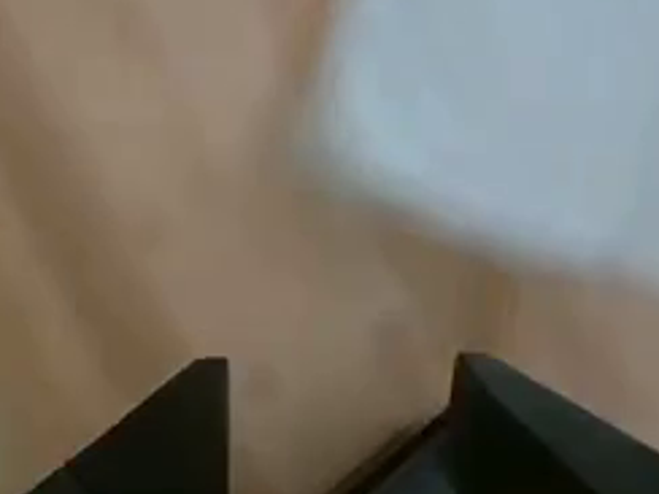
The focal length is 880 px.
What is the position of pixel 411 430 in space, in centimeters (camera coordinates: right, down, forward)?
(3.6, 8.3, 39.8)

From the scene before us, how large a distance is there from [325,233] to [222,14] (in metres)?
0.104

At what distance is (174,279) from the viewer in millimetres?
369

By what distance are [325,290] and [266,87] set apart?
0.302 ft

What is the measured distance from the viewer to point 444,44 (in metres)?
0.390

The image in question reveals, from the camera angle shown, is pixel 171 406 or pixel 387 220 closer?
pixel 171 406

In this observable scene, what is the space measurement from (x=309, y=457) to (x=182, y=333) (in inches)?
3.13

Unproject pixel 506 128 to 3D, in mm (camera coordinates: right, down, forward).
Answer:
(77, -52, 393)

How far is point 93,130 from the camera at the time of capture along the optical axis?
35.7 cm

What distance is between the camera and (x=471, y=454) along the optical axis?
0.099 meters

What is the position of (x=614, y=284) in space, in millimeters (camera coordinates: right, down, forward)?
(131, 18, 420)

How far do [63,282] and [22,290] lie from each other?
0.055 feet

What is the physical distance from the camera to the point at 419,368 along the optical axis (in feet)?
1.308

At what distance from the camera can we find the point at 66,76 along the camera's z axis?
354 millimetres

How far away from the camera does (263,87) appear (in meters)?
0.375

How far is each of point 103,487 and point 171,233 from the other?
0.999ft

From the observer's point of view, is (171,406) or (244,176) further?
(244,176)

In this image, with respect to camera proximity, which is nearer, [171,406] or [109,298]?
[171,406]

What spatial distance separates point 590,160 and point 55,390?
0.251 m

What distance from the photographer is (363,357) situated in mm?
392

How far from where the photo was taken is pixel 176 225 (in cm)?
36.8
